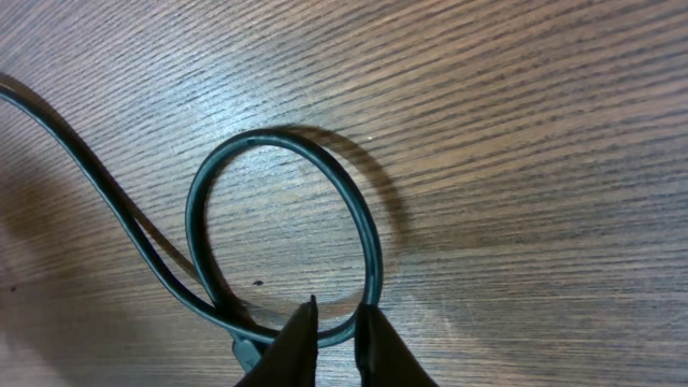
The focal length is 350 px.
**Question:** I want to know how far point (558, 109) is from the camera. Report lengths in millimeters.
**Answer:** Approximately 88 mm.

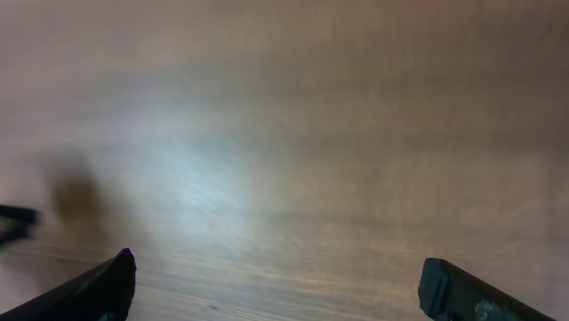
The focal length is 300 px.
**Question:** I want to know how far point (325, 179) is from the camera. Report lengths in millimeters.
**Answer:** Approximately 241 mm.

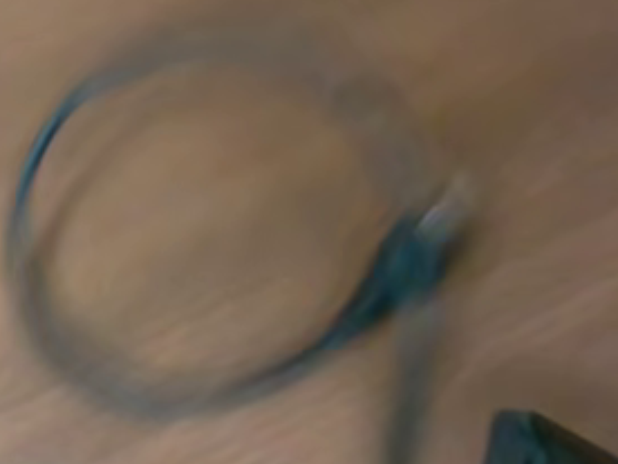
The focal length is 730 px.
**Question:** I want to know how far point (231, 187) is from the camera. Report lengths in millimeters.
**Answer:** Approximately 261 mm.

